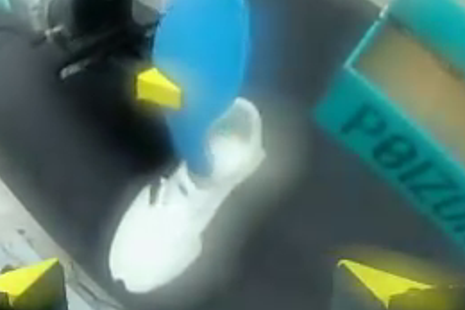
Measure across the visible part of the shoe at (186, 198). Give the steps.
True size ≈ 28.4 cm
Endpoints: (126, 289), (250, 103)
Size in the image = sqrt((250 - 126)^2 + (289 - 103)^2) = 224 px
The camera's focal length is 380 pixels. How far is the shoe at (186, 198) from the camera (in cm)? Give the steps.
Depth = focal length * true size / size in the image = 380 * 28.4 / 224 = 48.2 cm
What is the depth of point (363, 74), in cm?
61.6
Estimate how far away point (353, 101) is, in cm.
48.5
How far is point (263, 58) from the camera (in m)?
0.629
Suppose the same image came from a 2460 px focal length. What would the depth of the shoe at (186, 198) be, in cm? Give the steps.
Depth = focal length * true size / size in the image = 2460 * 28.4 / 224 = 311.9 cm
